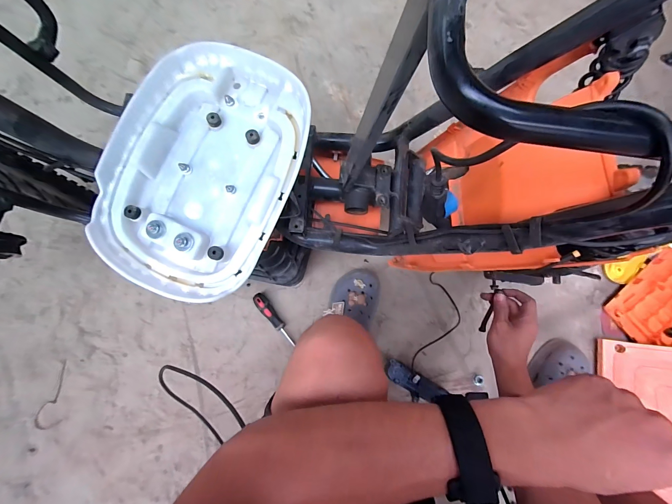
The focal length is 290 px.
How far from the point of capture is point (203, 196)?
0.441 meters

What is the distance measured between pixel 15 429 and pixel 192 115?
78.6cm

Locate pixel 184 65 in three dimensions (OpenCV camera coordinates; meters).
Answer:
(-0.229, -0.282, 0.435)

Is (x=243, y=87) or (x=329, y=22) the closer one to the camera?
(x=243, y=87)

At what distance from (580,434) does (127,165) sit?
602 mm

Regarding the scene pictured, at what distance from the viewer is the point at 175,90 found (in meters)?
0.444

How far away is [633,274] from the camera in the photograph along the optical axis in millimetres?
716

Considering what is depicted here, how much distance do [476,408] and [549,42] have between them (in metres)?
0.376

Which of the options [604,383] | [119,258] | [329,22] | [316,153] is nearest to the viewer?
[604,383]

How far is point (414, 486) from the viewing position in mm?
196

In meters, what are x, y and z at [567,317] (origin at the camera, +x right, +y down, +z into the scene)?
(0.574, 0.164, 0.713)

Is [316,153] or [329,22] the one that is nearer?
[316,153]

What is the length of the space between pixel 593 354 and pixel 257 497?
0.834 m

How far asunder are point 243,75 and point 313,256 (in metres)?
0.432

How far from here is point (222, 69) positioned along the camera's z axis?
0.442 m

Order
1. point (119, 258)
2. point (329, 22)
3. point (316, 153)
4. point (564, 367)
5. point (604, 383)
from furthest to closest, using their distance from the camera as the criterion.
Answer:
point (329, 22), point (564, 367), point (316, 153), point (119, 258), point (604, 383)

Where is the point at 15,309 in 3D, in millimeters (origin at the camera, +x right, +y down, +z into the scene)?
(-783, 140, 702)

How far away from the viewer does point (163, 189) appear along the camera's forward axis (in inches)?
17.87

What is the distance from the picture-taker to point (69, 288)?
2.259 ft

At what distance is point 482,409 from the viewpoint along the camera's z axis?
0.707 feet

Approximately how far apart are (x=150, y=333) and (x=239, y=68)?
63.8 cm

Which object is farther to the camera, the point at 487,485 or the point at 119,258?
the point at 119,258

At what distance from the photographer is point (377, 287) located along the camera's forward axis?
2.260 feet
